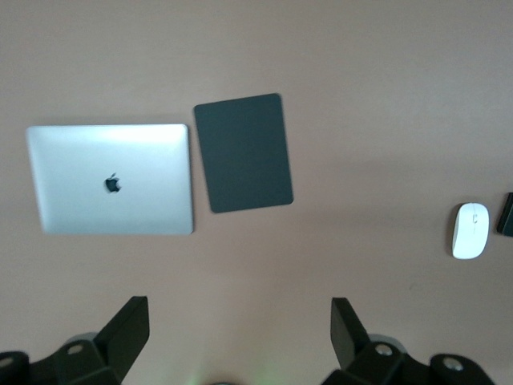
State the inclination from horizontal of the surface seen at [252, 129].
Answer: Approx. 0°.
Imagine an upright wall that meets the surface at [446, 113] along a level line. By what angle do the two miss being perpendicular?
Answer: Approx. 0°.
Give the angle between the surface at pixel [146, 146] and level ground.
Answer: Approx. 2°.
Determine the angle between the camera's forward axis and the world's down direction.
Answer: Approx. 11°.
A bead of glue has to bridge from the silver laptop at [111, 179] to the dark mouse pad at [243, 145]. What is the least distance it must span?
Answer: Approx. 17 mm.
